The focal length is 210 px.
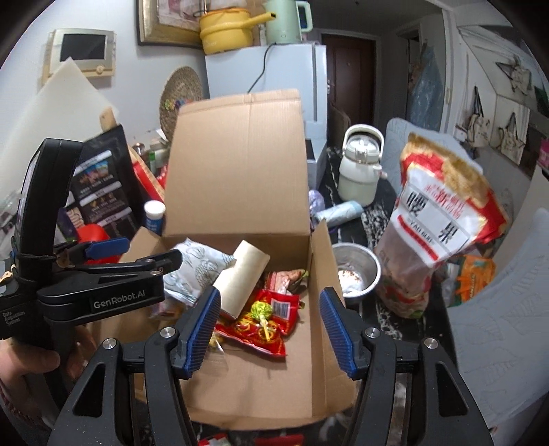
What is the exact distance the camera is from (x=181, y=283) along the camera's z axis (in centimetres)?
21.4

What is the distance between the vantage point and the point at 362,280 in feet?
1.040

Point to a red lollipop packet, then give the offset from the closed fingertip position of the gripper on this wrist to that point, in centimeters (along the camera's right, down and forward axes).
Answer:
[264,319], offset (-0.8, 6.6, 11.1)

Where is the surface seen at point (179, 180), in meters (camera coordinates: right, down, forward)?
(-0.148, -0.088, 0.313)

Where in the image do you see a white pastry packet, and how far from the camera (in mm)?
(196, 268), 233 mm

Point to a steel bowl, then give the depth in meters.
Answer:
[357,271], 0.328 meters

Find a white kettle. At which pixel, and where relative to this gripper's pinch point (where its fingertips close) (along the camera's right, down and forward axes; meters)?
(359, 172), offset (0.194, -0.174, 0.294)

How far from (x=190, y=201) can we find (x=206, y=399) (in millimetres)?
287

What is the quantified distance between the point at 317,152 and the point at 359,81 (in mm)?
3401

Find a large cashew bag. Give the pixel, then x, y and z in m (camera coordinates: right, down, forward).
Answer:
(443, 220), at (0.201, -0.017, 0.185)

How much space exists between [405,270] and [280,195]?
7.87 inches

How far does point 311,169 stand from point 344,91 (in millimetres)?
3436

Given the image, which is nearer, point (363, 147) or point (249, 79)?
point (363, 147)

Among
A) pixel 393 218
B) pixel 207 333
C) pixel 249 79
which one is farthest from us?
pixel 249 79

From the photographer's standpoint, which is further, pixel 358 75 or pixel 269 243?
pixel 358 75

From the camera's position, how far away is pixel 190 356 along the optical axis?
67 millimetres

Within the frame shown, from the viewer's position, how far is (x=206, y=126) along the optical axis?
0.319m

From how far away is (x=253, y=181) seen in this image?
11.97 inches

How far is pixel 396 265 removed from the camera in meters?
0.242

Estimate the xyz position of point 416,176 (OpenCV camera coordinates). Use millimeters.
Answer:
(182, -72, 211)

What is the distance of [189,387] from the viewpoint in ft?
0.692

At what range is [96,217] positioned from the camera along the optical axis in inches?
10.50

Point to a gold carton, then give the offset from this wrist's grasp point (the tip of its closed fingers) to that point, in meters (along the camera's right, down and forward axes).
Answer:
(244, 274), offset (-0.035, 0.016, 0.139)
